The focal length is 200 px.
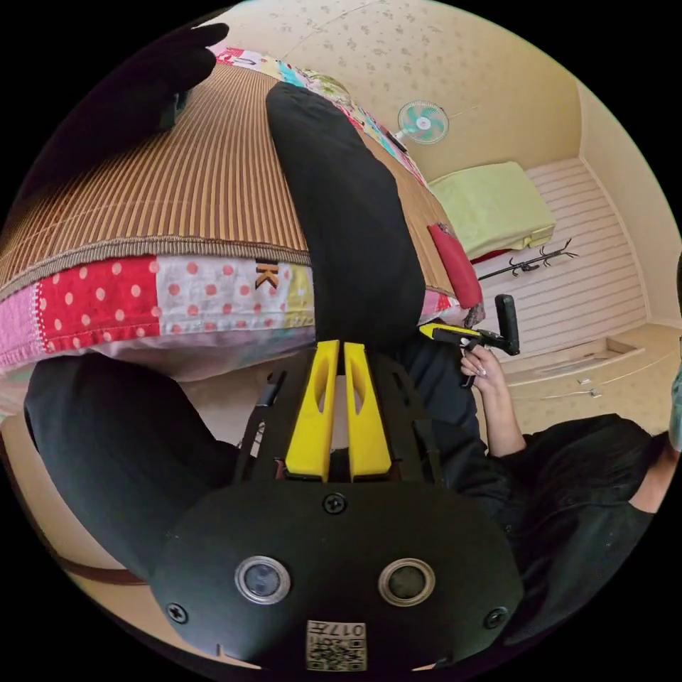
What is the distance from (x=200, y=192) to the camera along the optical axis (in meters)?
0.124

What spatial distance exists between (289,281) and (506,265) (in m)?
2.706

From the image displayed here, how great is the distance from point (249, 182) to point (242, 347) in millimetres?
196

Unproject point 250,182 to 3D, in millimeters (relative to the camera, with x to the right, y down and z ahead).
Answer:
(-105, -187, 166)

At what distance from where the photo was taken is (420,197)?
76.8 centimetres

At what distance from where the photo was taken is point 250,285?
0.173m

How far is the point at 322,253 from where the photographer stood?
0.708 feet

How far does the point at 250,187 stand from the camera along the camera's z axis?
0.165 meters

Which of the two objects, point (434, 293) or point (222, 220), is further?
point (434, 293)

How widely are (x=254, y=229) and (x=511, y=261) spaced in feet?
8.726

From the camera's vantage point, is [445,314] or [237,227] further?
[445,314]

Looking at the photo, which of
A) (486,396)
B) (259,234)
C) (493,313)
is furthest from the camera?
(493,313)

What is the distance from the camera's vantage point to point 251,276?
17.0 centimetres

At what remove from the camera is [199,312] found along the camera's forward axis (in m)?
0.147

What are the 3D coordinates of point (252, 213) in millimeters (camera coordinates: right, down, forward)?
(-91, -136, 163)

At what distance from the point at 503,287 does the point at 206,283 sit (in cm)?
277.1

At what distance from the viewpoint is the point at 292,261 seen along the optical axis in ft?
0.641

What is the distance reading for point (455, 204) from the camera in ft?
5.282

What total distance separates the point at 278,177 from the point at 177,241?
0.564 feet

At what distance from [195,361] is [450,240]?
0.938 meters

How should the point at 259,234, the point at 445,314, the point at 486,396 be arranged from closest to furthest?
the point at 259,234 < the point at 486,396 < the point at 445,314

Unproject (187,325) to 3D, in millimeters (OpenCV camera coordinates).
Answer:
(-136, -20, 144)
